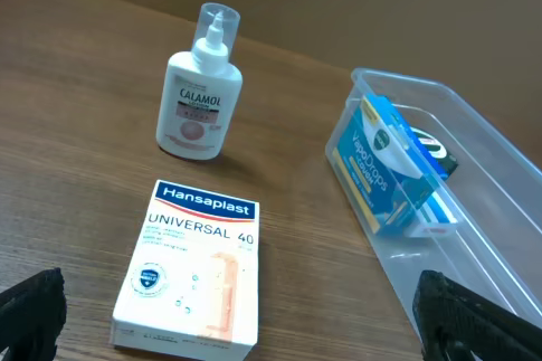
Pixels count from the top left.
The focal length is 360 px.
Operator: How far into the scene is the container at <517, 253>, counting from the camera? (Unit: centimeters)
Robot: approx. 30.2 centimeters
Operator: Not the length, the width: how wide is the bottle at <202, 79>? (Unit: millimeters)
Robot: approx. 61 millimeters
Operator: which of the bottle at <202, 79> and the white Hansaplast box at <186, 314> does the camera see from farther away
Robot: the bottle
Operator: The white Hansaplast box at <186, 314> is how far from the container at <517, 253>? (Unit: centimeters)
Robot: approx. 28.2 centimeters
